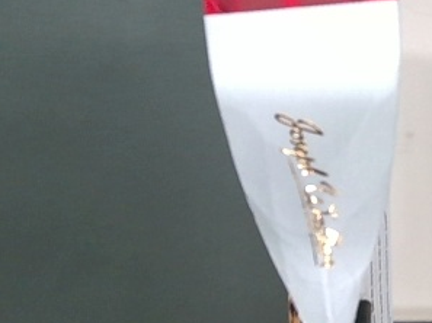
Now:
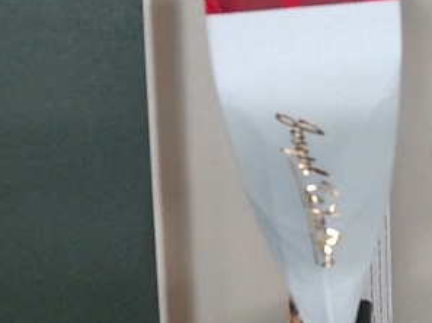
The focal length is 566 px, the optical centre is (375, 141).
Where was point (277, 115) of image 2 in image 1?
moved
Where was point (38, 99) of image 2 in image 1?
hidden
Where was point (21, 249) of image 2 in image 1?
hidden
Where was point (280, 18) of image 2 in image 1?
moved
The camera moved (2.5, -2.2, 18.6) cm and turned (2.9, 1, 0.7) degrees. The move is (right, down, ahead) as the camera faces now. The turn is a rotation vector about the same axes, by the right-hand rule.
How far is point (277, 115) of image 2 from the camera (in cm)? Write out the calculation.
Same point in image 1: it moved, so can't triangulate
Estimated depth ≈ 12.0 cm
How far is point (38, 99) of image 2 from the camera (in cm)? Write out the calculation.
Same point in image 1: hidden, so can't triangulate
Estimated depth ≈ 20.1 cm
